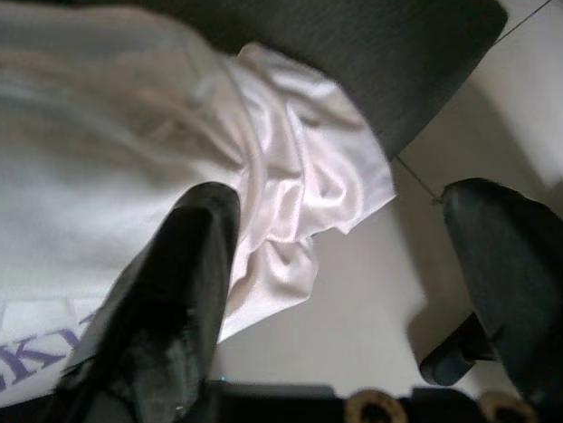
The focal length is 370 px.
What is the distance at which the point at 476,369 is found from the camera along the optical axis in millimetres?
515

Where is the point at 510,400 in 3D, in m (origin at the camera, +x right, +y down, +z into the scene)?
(0.037, 0.031, 0.060)

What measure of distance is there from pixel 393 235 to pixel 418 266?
0.199ft

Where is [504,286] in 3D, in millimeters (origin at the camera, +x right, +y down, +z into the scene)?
(47, 16, 77)

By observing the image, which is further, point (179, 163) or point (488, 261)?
point (179, 163)

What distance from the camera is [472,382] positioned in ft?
1.690

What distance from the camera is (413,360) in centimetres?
53.4

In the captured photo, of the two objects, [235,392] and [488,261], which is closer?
[235,392]

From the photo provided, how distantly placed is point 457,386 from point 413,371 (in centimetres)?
6.2

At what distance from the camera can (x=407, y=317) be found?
0.547 metres

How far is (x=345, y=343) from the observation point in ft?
1.706

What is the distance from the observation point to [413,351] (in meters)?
0.537

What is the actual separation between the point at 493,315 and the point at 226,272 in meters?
0.060

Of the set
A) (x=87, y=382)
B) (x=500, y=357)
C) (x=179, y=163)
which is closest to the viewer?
(x=87, y=382)

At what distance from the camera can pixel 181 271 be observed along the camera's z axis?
0.063 meters

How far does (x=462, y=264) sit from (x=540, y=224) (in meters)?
0.028

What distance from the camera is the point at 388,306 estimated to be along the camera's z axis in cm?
54.6
